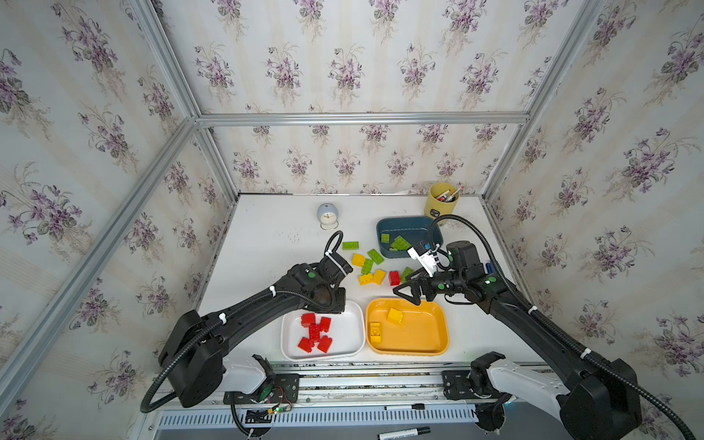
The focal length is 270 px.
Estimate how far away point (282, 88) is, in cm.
95.7
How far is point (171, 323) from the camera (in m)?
0.840
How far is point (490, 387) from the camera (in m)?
0.647
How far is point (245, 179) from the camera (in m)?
1.219
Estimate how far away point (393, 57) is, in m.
0.886
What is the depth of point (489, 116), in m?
1.003
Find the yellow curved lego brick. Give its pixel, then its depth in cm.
(375, 325), 84.5 cm
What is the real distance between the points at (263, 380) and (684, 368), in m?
0.904
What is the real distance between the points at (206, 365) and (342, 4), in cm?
95.3
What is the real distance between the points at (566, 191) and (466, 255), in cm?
51.4
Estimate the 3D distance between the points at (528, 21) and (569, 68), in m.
0.197
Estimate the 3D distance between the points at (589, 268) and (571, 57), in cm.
63.8
